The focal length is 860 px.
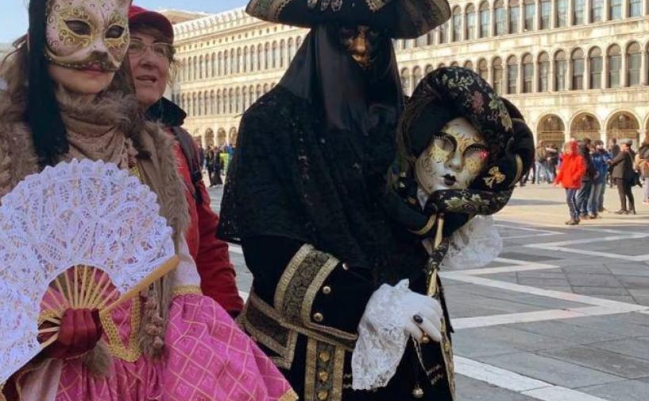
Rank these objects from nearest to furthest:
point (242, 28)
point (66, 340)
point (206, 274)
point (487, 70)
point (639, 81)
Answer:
point (66, 340)
point (206, 274)
point (639, 81)
point (487, 70)
point (242, 28)

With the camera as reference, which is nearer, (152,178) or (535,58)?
(152,178)

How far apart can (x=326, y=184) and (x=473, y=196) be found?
1.25 feet

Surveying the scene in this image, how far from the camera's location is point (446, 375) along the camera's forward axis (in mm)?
2266

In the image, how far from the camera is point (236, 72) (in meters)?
77.4

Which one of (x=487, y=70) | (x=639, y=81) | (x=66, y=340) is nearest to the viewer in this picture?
(x=66, y=340)

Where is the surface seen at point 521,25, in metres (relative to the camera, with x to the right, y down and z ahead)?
(12.60, -11.17, 55.24)

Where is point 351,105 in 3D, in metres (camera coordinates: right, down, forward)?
(0.07, -0.25, 2.24)

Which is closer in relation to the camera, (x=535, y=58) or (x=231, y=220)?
(x=231, y=220)

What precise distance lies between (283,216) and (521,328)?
5.23 meters

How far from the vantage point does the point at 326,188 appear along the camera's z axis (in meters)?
2.13

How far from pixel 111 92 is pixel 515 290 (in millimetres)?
7418

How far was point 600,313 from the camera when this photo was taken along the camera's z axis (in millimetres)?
7789

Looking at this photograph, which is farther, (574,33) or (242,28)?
(242,28)

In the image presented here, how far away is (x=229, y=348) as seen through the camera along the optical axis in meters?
1.90

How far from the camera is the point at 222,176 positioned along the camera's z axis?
41.7 metres

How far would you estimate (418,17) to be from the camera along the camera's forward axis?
2420 millimetres

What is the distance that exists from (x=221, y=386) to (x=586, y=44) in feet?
174

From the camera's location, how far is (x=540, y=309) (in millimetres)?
7925

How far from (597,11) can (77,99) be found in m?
53.2

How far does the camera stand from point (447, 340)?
7.64ft

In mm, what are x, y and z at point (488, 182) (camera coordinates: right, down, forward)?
(430, -47, 2276)

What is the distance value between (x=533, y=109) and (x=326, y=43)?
5350cm
